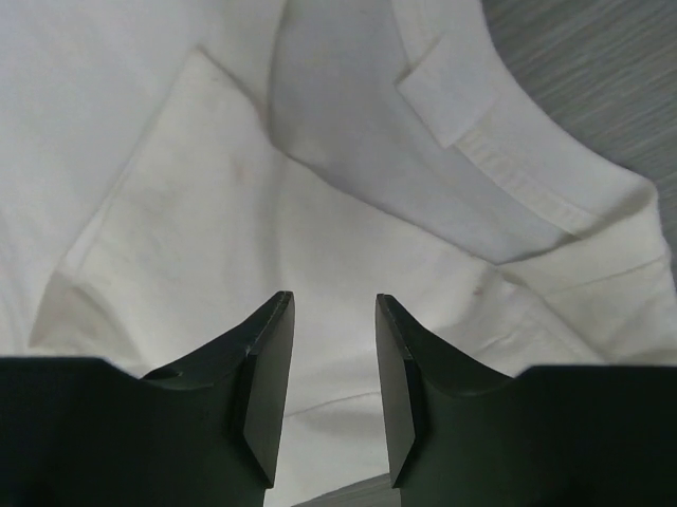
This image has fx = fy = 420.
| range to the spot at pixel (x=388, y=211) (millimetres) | 179 |
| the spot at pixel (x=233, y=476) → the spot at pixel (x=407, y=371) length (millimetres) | 37 |
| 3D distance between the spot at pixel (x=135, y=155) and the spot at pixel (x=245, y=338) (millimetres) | 135 |
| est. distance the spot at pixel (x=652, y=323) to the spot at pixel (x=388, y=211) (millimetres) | 123 |
